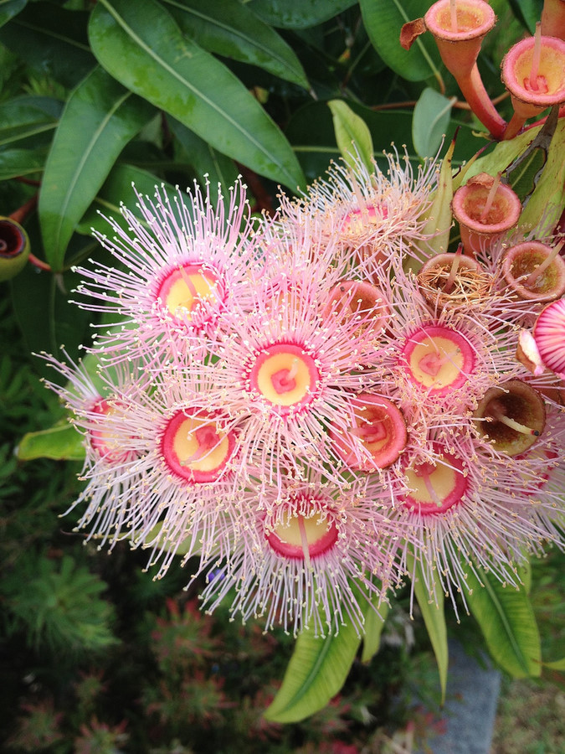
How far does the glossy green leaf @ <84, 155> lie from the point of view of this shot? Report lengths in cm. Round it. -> approx. 22 cm
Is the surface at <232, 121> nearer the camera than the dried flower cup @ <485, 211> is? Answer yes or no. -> no
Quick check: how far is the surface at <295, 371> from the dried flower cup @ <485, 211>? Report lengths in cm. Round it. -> approx. 5 cm
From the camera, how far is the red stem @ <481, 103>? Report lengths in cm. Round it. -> approx. 17 cm
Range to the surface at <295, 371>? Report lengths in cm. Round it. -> approx. 17 cm
